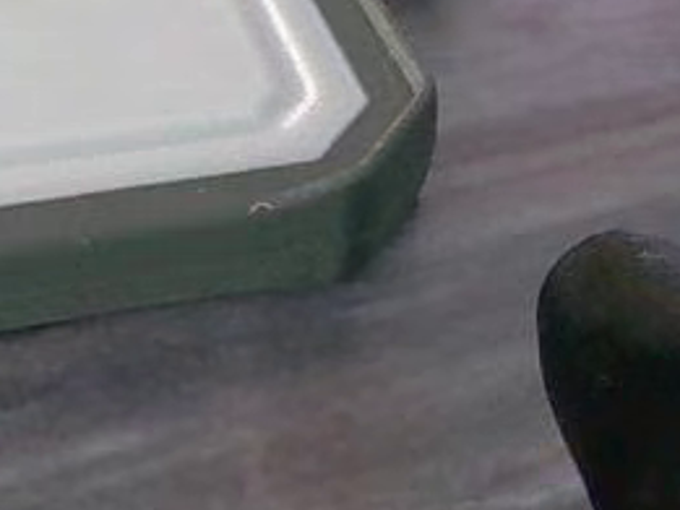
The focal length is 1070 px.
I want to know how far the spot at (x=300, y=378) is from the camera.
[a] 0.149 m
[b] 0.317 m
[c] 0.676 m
a
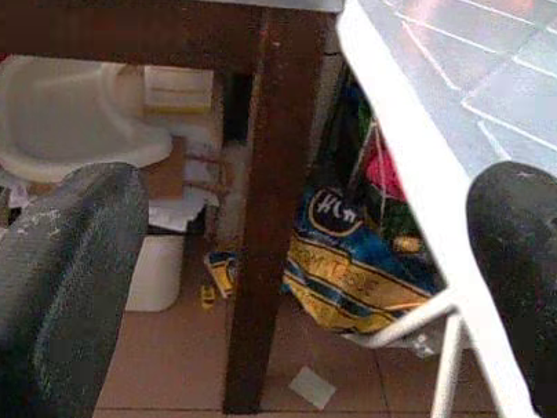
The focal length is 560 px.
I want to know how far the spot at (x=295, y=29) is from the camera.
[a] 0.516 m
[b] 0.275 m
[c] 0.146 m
a
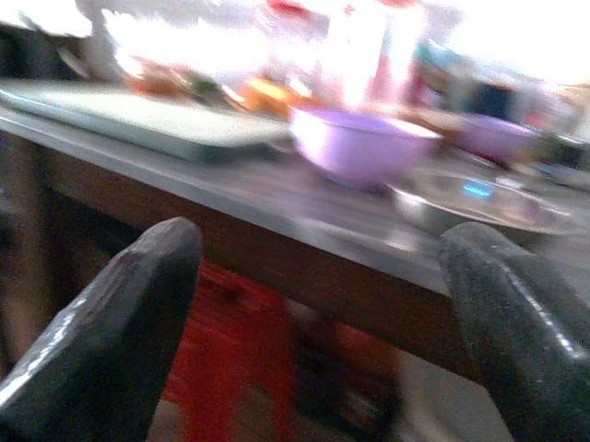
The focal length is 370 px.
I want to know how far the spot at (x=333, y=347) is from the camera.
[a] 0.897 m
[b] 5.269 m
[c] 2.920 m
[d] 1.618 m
a
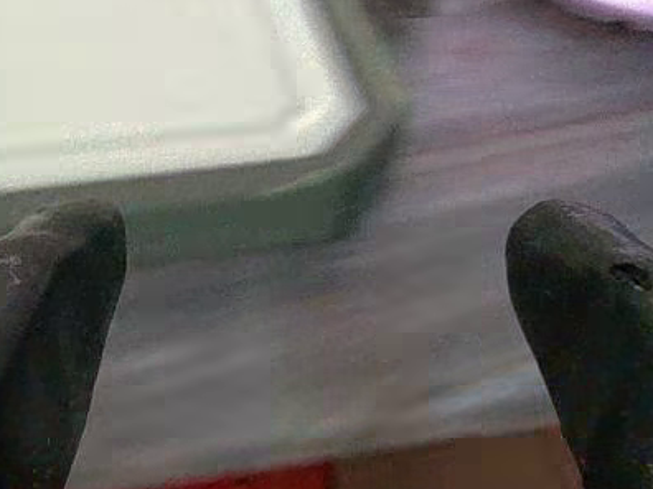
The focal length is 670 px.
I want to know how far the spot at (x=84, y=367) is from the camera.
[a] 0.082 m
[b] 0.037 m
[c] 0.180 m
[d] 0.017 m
a
